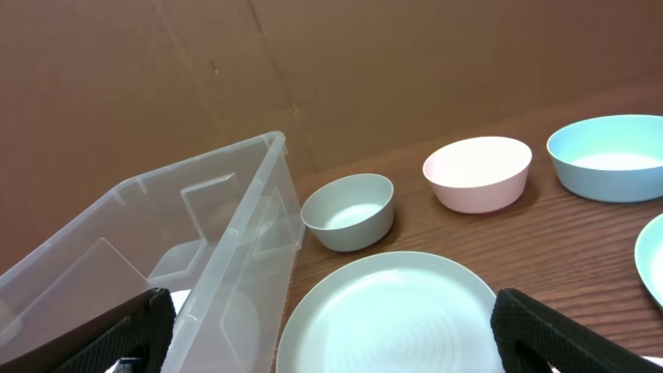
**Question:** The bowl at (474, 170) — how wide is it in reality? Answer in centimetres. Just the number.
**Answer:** 11.2

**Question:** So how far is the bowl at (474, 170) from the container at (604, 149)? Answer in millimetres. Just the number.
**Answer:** 143

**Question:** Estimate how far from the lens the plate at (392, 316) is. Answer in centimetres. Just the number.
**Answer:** 30.1

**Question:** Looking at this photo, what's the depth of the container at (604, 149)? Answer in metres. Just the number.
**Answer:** 0.391

